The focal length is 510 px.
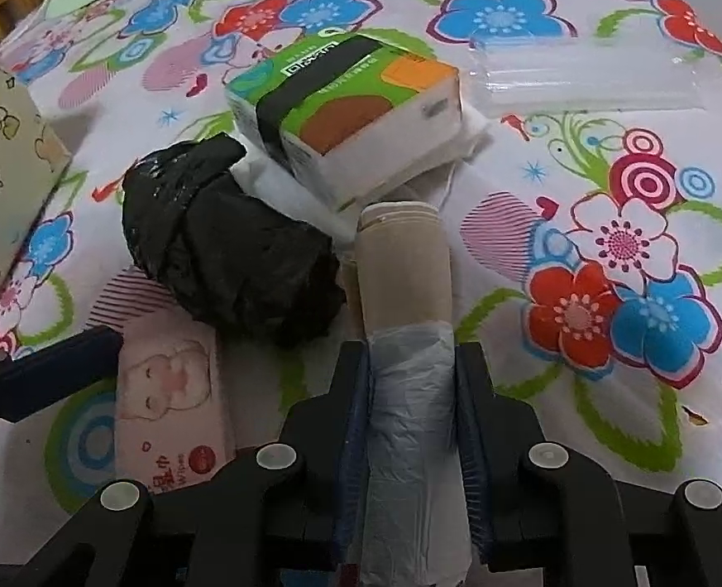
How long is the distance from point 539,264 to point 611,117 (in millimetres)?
83

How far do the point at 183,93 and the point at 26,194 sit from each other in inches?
4.21

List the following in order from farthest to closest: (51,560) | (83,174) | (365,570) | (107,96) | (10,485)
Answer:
(107,96) → (83,174) → (10,485) → (365,570) → (51,560)

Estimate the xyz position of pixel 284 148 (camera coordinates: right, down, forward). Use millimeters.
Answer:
(-24, -44, 152)

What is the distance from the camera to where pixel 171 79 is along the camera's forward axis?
0.911 ft

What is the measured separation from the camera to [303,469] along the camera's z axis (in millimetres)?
82

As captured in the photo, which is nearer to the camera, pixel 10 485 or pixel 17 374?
pixel 17 374

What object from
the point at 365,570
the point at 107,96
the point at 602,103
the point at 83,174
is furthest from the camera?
the point at 107,96

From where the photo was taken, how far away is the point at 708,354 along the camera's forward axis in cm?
12.7

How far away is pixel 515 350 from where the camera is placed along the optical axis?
0.14 m

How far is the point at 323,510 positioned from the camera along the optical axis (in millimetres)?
76

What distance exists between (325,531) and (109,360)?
12.7 cm

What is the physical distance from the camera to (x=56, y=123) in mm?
290

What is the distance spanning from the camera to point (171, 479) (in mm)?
136

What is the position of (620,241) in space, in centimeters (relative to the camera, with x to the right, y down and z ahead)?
(8.7, -1.6, 15.5)

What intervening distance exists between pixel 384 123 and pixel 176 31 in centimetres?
27.0

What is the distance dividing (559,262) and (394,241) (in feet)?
0.21

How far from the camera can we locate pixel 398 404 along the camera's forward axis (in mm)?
114

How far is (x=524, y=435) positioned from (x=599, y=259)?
8.8 cm

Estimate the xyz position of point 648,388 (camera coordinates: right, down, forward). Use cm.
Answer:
(8.1, 2.9, 12.7)

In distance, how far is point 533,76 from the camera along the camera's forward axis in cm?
20.8

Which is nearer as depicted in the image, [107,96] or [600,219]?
[600,219]

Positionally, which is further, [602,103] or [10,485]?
[602,103]
